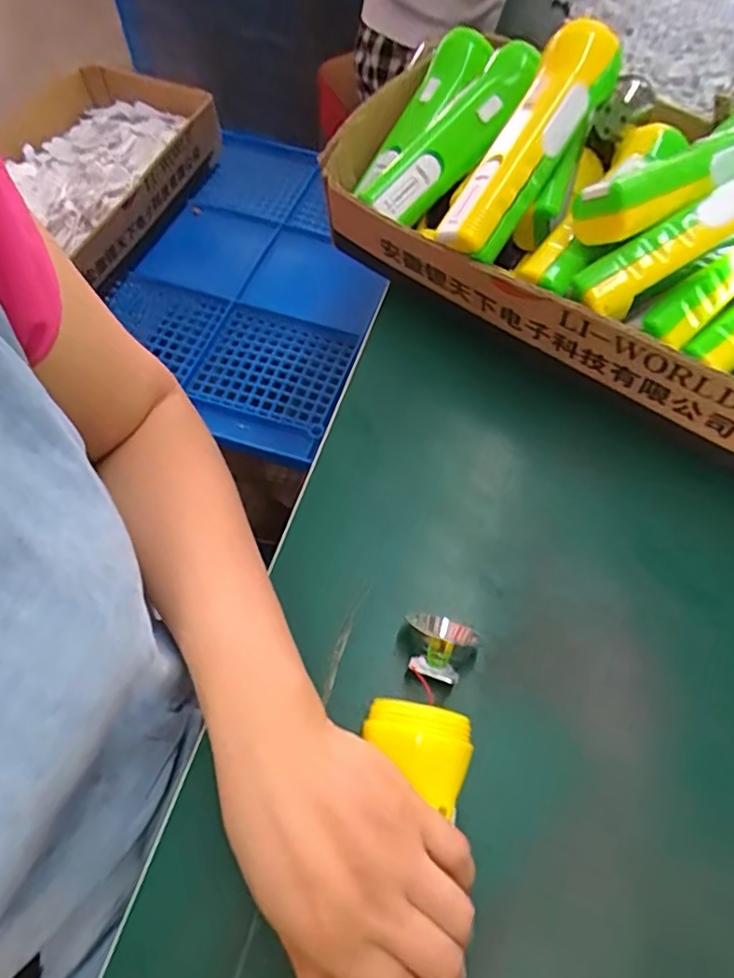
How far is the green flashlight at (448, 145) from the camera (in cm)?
43.1
